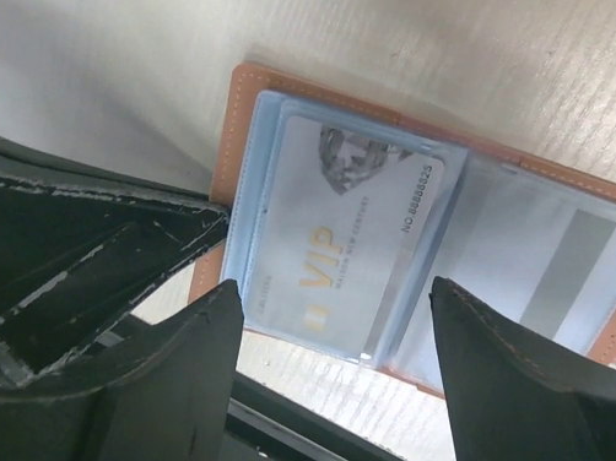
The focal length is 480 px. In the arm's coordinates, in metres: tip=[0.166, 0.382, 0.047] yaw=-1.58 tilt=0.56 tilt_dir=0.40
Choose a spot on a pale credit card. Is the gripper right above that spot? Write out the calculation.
Pale credit card: pixel (352, 198)
Spot straight below the gripper: (351, 241)
Error right in the picture ~ 0.000 m
Error up in the picture ~ 0.017 m
Picture right, in the arm's axes = (cos(yaw), sin(yaw)) = (cos(-1.58), sin(-1.58)) = (-0.009, -1.000)
Picture up, in the arm's axes = (-sin(yaw), cos(yaw)) = (1.000, -0.009)
Move = error right * picture right + error up * picture up = 0.000 * (-0.009, -1.000) + 0.017 * (1.000, -0.009) = (0.017, 0.000) m
Target = tip + move = (0.166, 0.382) + (0.017, 0.000) = (0.183, 0.382) m
Length of the move = sqrt(0.017**2 + 0.000**2) = 0.017 m
Lined up (within 0.02 m)? 0.017 < 0.02, so yes
